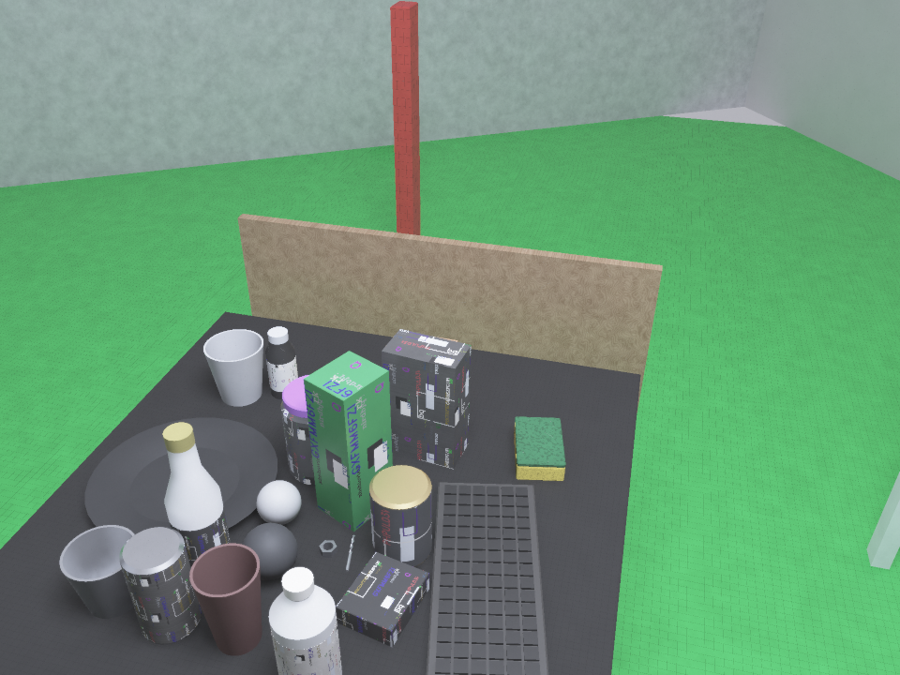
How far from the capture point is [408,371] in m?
1.07

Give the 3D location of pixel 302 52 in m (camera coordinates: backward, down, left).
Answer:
(-4.181, -1.490, 0.771)

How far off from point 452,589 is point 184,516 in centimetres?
31.5

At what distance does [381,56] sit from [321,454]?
3728 millimetres

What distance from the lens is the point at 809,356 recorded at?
2847 millimetres

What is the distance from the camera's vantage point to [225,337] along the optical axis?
125.3 cm

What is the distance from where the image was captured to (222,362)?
3.886 ft

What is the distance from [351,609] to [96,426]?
1877mm

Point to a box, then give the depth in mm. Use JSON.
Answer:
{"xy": [428, 397], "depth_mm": 1077}

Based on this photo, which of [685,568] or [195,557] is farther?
[685,568]

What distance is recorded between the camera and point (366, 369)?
3.162 feet

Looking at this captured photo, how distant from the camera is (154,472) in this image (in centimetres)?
111.5

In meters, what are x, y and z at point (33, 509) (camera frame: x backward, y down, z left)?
(-2.192, 0.471, 1.140)

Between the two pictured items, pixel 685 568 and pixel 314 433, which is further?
pixel 685 568

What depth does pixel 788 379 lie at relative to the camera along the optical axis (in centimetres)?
273.3

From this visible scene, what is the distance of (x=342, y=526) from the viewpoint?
1039mm

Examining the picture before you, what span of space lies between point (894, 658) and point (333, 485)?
1523mm

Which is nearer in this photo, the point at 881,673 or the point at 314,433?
the point at 314,433
